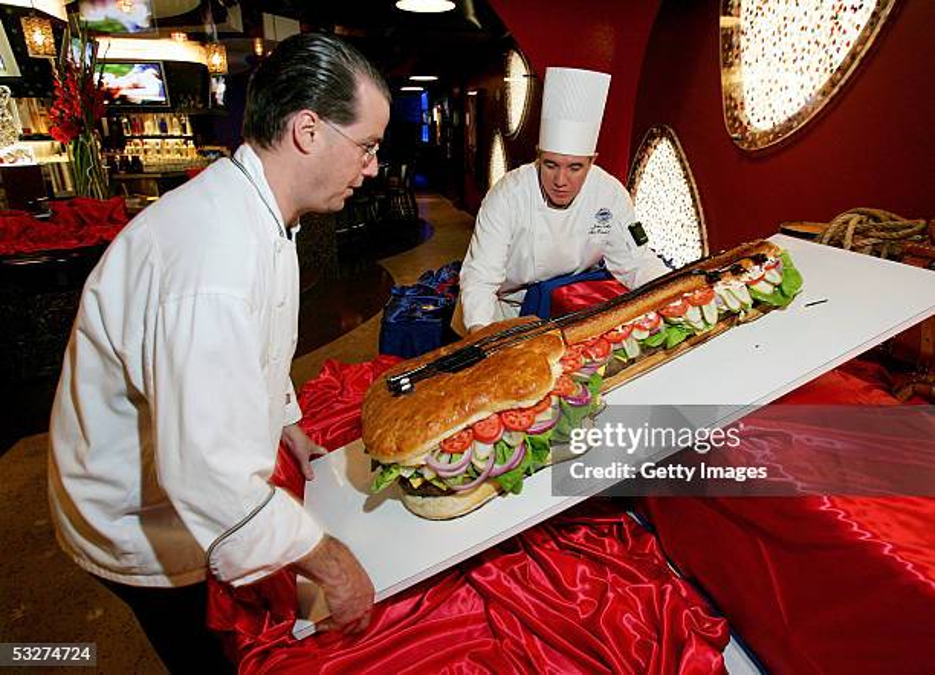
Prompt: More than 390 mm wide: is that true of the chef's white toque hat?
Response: no

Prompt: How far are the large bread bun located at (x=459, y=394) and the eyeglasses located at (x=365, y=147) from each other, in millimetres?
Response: 424 mm

